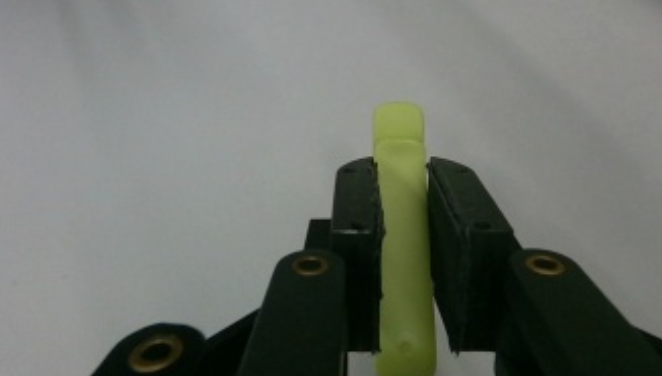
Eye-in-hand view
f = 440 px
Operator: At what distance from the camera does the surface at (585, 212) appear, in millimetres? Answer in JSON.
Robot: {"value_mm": 135}
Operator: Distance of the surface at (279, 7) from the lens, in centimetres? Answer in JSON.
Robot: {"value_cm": 20.1}
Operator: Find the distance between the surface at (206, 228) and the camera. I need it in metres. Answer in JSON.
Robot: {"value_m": 0.153}
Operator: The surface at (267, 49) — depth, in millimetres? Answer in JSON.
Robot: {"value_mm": 189}
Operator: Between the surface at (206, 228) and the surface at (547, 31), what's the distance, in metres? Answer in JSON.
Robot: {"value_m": 0.153}
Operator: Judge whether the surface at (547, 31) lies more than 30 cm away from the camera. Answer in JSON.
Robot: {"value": false}
